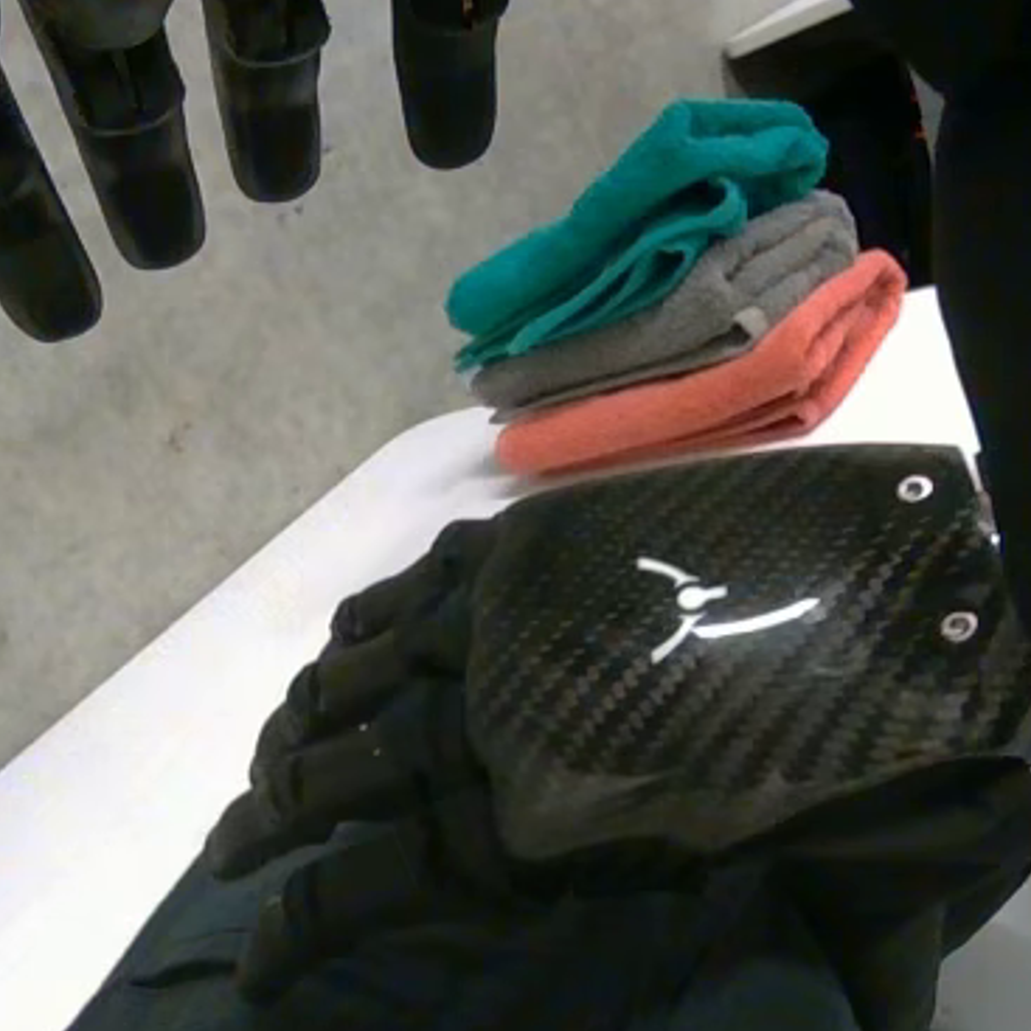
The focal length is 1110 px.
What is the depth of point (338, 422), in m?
0.948
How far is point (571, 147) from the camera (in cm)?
128.2
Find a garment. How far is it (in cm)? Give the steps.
Position in the image: (759, 268)
Opposite edges: (528, 406), (853, 228)
Apparent size = sqrt((853 - 528)^2 + (406 - 228)^2) = 371 px
Physical size ≈ 21.2 cm
Depth = focal length * physical size / apparent size = 1110 * 21.2 / 371 = 63.4 cm
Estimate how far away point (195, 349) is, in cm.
83.7
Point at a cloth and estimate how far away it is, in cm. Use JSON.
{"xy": [712, 167], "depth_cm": 54.4}
